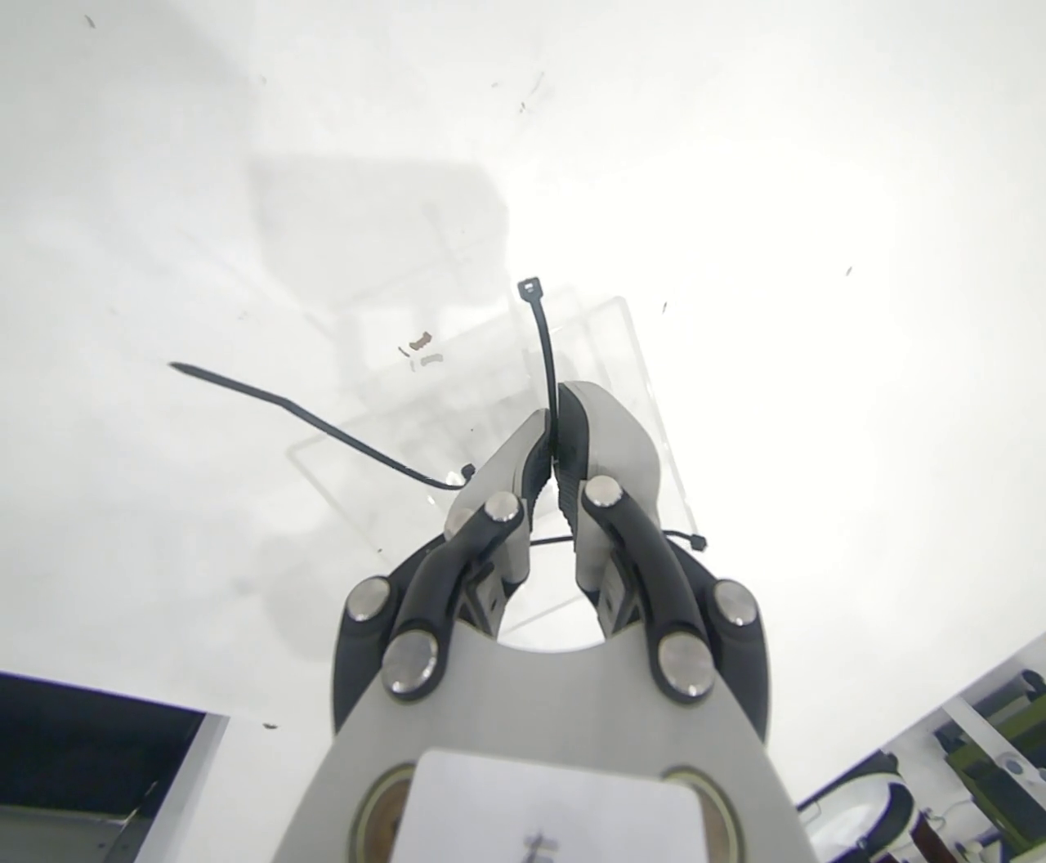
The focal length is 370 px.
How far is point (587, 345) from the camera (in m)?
0.135
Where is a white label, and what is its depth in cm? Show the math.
Location: (470, 807)
Opposite edges: (406, 806), (699, 806)
Size in the image = 699 - 406 = 293 px
Real size ~ 3.5 cm
Depth = focal length * real size / size in the image = 370 * 3.5 / 293 = 4.4 cm
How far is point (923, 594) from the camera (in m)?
0.243
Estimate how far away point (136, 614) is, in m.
0.143
